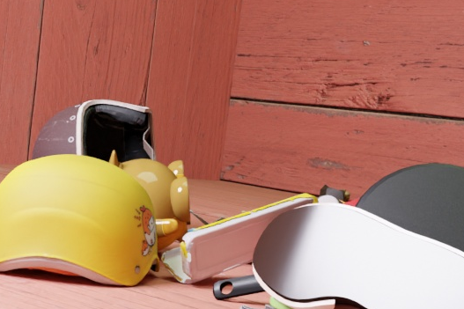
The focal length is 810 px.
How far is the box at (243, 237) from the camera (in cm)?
103.4
